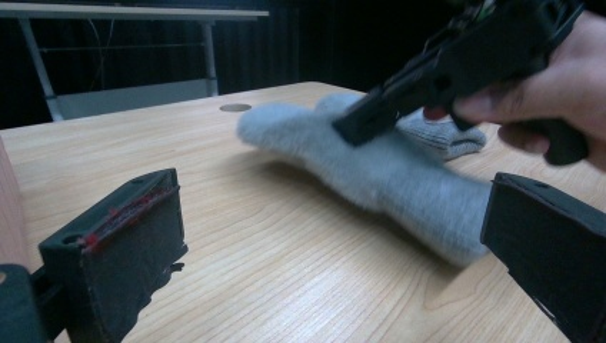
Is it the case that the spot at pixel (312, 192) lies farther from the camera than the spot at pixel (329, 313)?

yes

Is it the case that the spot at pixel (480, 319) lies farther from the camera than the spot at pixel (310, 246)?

no

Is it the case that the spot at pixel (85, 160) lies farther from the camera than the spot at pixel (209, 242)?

yes

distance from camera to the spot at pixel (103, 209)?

6.4 centimetres

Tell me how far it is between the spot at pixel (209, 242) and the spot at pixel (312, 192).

9.6 centimetres

